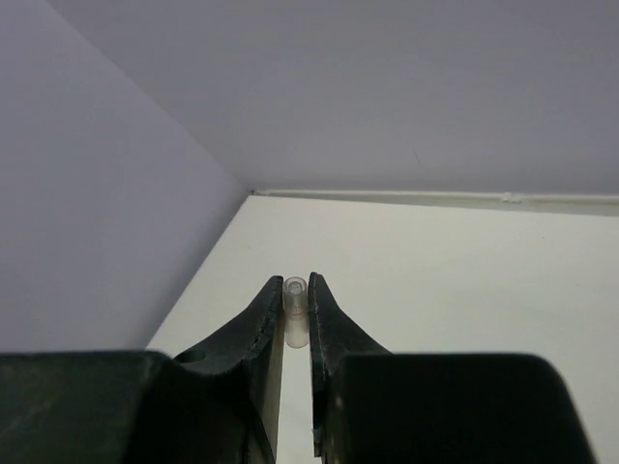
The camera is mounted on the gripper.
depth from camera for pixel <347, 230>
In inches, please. approximately 24.7 inches
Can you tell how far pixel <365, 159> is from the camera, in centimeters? approximately 59.0 centimeters
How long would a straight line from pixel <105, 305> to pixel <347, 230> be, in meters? approximately 0.510 meters
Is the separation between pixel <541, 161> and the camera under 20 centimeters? no
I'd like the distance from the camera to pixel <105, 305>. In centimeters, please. approximately 75.8 centimeters
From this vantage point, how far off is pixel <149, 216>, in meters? approximately 0.796 meters
